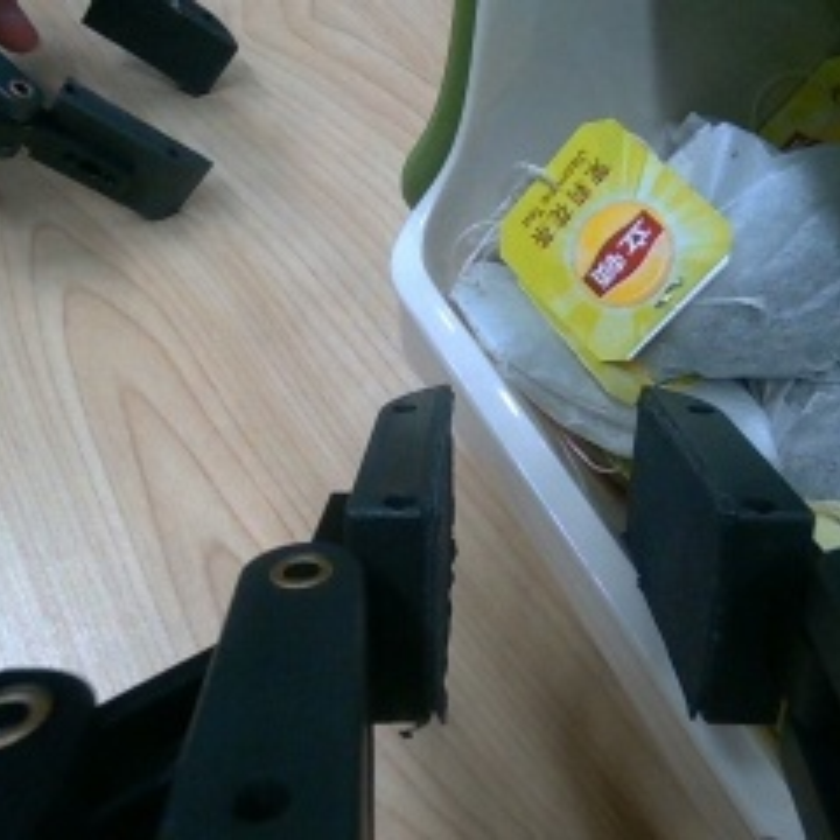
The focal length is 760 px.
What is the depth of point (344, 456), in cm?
17.8
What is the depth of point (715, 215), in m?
0.113
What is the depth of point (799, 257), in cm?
11.6
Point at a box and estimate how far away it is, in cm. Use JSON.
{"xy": [575, 61], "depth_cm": 12.2}
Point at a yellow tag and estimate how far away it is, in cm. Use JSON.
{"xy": [614, 243], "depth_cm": 12.0}
